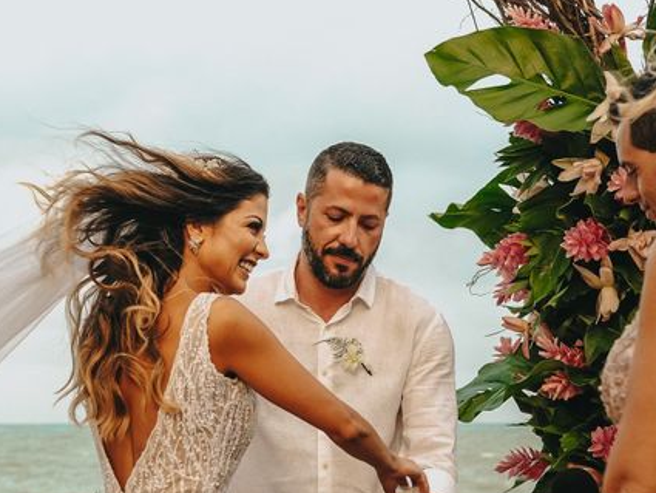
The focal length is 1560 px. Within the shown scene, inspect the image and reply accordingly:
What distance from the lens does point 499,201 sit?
18.0 feet

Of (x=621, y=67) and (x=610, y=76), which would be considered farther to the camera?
(x=621, y=67)

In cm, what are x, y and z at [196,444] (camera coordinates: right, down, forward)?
(-33, 49, 386)

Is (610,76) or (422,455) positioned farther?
(422,455)

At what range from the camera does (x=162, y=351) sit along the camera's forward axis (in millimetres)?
3876

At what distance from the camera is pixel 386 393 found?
532 cm

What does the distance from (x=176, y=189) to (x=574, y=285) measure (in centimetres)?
163

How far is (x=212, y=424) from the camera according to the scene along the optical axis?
387 centimetres

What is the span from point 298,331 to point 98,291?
1.54 meters

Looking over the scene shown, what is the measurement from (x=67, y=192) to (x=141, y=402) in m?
0.64

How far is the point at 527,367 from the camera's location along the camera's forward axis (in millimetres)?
5304

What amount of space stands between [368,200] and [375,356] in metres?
0.55

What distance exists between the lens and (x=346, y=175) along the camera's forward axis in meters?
5.27

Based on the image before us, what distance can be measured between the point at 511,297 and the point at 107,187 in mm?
1777

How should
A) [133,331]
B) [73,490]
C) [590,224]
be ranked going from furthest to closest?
[73,490] > [590,224] > [133,331]

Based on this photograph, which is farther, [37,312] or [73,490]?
[73,490]

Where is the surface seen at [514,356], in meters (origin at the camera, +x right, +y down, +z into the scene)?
(0.65, 0.38, 5.38)

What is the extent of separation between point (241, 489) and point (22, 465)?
114 feet

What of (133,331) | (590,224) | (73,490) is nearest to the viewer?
(133,331)

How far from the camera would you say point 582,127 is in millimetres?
5051

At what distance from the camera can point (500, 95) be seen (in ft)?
17.3

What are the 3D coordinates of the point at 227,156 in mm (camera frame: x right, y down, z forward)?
(-277, -247, 4307)

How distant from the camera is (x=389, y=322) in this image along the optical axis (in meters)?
5.45
